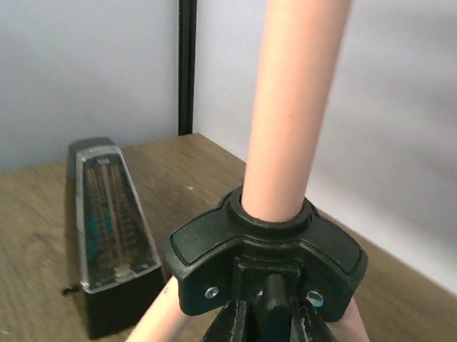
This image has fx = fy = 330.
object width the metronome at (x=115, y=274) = 86 millimeters
